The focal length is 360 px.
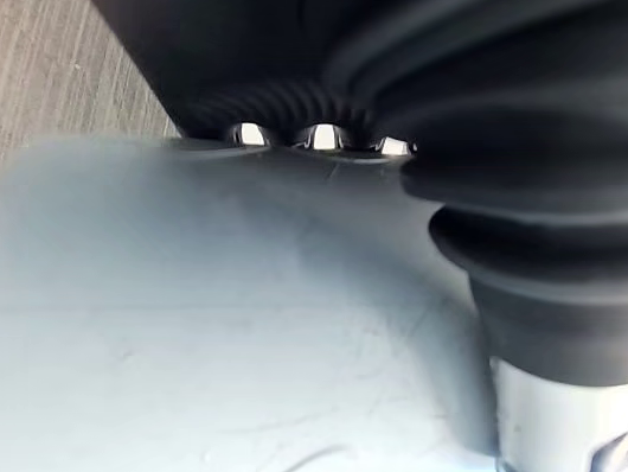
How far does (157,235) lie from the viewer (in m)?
0.074

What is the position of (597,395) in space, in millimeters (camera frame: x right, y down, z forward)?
(49, 28, 58)

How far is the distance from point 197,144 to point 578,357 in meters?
0.086

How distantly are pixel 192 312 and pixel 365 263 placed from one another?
36 mm

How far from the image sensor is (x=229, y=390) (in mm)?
68

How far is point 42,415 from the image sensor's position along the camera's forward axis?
0.219ft

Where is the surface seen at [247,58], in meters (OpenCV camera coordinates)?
(-0.012, -0.033, 0.070)

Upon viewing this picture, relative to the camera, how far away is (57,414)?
67 millimetres

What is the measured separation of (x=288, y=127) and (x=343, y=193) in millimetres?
24

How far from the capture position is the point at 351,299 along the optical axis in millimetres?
73

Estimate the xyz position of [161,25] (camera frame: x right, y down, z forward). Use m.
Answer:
(-0.026, -0.036, 0.066)

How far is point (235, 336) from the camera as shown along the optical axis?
0.069m

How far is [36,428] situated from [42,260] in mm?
30

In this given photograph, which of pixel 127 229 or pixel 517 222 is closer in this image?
pixel 517 222

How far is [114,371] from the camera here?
67 mm

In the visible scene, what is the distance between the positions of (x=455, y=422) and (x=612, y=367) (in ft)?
0.108

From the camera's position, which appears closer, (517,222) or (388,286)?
(517,222)

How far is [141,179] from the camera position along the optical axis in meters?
0.078

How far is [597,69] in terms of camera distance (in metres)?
0.039
